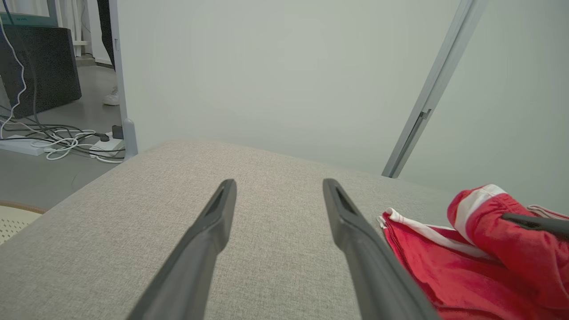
Q: Looking from the camera, how much further away is the garment at (x=427, y=258) than point (x=361, y=241) (cm)?
A: 18.9
Q: Estimate how far from the lens point (x=415, y=160) is. Measure in cm.
A: 79.0
Q: So how far away from us is point (x=421, y=123) in this picture (cm)?
A: 72.7
Q: the depth at point (x=277, y=88) (cm)?
A: 70.3
Q: Find the distance between point (x=178, y=35) and the camera. Measure in cm.
A: 65.0
Q: Need the farther of point (x=185, y=213) and point (x=278, y=17) from the camera.
A: point (x=278, y=17)
Q: I'm wondering how far the garment at (x=427, y=258) is from point (x=278, y=17). Measure in cm.
A: 67.4
